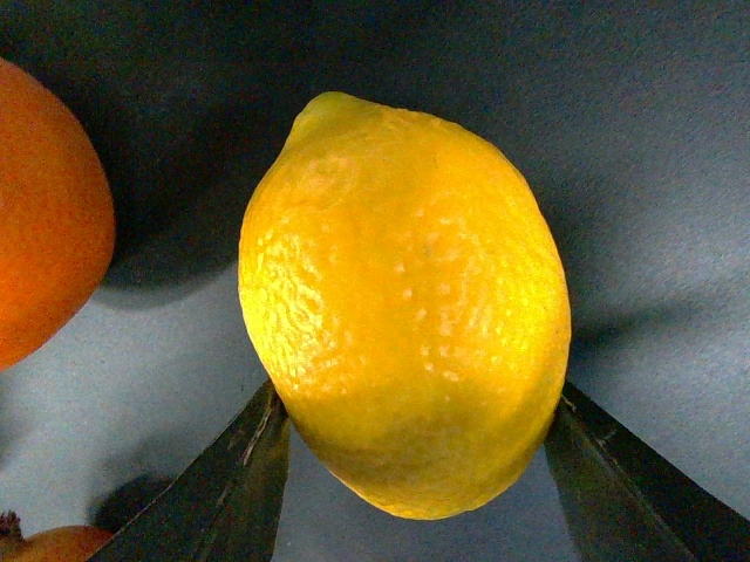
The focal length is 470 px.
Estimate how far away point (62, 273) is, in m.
0.107
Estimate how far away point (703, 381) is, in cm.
11.0
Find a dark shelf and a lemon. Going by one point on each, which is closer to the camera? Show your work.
Dark shelf: pixel (656, 153), depth ≈ 10.1 cm
Lemon: pixel (403, 303), depth ≈ 6.9 cm
Comparison: 6.9 < 10.1
Closer: lemon
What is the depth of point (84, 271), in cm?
11.5
